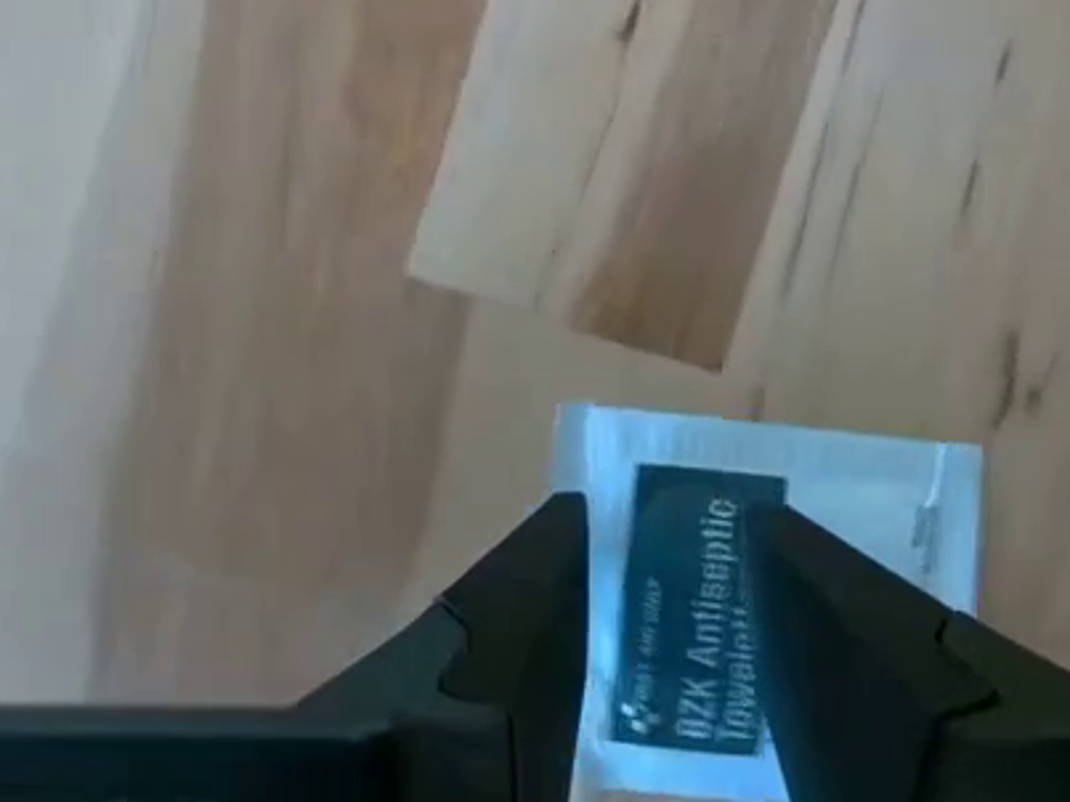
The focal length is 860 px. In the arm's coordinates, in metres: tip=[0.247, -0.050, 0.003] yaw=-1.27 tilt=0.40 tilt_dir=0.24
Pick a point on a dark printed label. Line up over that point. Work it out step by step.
Dark printed label: pixel (686, 606)
Spot straight below the gripper: (677, 543)
Offset right in the picture ≈ 0.001 m
Offset up in the picture ≈ -0.008 m
Picture right, in the arm's axes = (cos(yaw), sin(yaw)) = (cos(-1.27), sin(-1.27)) = (0.296, -0.955)
Picture up, in the arm's axes = (-sin(yaw), cos(yaw)) = (0.955, 0.296)
Move = offset right × picture right + offset up × picture up = 0.001 × (0.296, -0.955) + (-0.008) × (0.955, 0.296) = (-0.007, -0.003) m
Goal = tip + move = (0.247, -0.050) + (-0.007, -0.003) = (0.240, -0.053) m
Length of the move = √((-0.007)² + (-0.003)²) = 0.008 m
Lined up to begin with (within 0.02 m)? 0.008 < 0.02, so yes
